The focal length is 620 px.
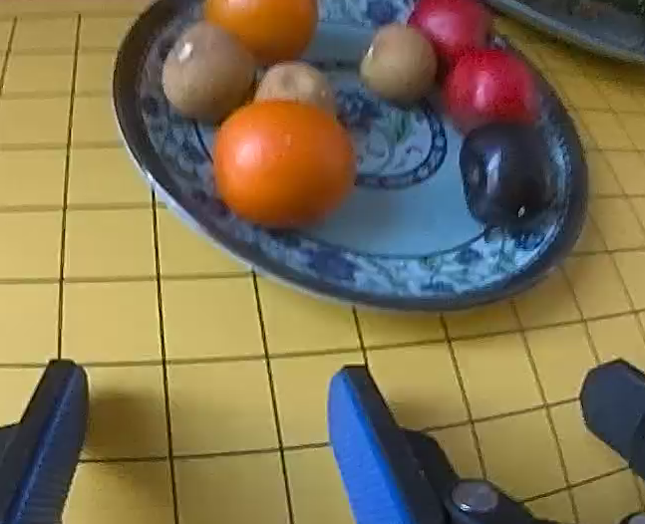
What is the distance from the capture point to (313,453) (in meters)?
0.128

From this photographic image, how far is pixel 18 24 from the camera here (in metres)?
0.181

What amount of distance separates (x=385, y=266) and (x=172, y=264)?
5.3cm

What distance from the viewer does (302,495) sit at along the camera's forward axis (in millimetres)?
123

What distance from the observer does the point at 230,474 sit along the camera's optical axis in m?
0.121

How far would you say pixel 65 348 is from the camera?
12.6 centimetres

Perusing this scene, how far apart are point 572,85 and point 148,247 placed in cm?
19.0

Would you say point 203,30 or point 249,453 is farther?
point 203,30

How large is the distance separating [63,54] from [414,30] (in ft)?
0.374

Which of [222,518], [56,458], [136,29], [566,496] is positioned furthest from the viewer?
[136,29]

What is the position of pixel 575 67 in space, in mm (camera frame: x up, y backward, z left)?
(83, -246, -116)

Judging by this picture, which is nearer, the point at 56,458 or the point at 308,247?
the point at 56,458

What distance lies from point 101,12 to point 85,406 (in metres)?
0.148

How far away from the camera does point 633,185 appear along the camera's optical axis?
210mm

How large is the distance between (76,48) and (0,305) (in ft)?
0.322

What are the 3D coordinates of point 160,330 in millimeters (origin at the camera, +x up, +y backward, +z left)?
(-16, -135, 37)

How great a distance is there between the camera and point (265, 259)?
0.444 ft

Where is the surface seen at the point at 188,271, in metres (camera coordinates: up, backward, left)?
(-0.002, -0.145, 0.032)

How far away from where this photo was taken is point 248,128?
0.132 meters

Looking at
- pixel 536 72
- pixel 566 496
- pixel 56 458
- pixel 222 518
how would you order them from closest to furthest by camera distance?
1. pixel 56 458
2. pixel 222 518
3. pixel 566 496
4. pixel 536 72

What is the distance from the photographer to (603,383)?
12.7cm

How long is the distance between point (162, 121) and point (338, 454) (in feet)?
0.326

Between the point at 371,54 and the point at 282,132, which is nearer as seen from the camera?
the point at 282,132
